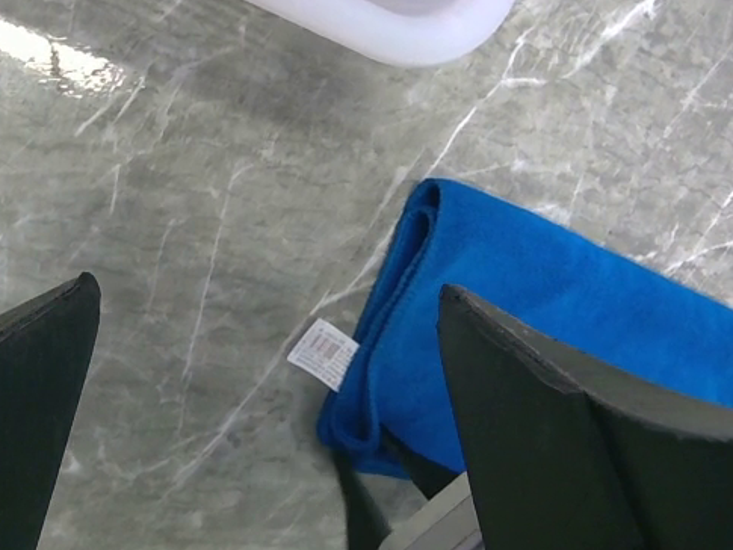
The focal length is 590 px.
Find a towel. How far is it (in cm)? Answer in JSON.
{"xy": [572, 289], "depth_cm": 33.3}
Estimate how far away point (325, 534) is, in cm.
30.2
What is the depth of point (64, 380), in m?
0.128
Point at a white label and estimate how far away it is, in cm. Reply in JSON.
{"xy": [324, 352], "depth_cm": 28.7}
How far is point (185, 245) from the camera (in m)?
0.254
